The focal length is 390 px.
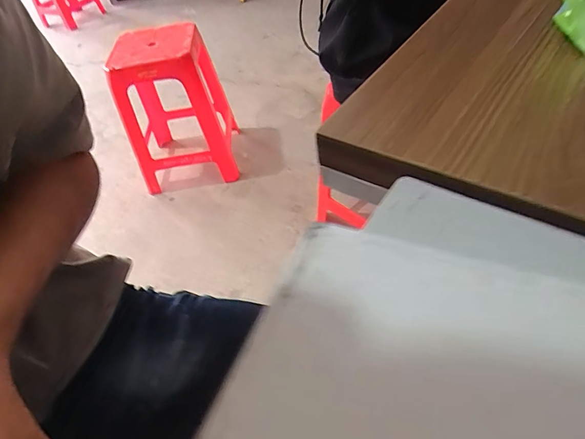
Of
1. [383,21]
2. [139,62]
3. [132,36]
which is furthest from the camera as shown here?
[132,36]

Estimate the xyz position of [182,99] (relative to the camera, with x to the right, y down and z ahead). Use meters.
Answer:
(-0.562, -0.608, 1.970)

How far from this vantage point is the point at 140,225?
4.062 feet

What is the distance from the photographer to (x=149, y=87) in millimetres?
1403

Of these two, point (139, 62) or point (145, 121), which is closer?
point (139, 62)

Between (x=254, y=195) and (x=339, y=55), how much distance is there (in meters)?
0.727

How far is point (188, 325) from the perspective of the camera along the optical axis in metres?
0.404

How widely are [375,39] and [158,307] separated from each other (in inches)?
19.60

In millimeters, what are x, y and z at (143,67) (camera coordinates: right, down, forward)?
(-436, -443, 1134)

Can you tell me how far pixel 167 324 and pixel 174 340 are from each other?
2.0cm

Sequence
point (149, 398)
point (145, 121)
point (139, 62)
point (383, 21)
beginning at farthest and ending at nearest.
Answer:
1. point (145, 121)
2. point (139, 62)
3. point (383, 21)
4. point (149, 398)

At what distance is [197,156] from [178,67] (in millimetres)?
302

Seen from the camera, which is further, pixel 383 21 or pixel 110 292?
pixel 383 21

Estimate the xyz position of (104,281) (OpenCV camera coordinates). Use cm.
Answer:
(-18.9, 6.3, 38.9)

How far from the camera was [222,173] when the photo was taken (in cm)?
134.9

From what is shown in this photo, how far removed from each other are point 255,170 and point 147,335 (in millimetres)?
1082

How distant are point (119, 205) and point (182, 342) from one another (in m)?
1.115

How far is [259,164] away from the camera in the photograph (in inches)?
56.77

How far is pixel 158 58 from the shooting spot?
1.118 metres

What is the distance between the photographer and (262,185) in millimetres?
1340

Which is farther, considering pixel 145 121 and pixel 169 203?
pixel 145 121

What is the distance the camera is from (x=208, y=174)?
139.3cm

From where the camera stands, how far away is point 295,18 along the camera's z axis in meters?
2.071
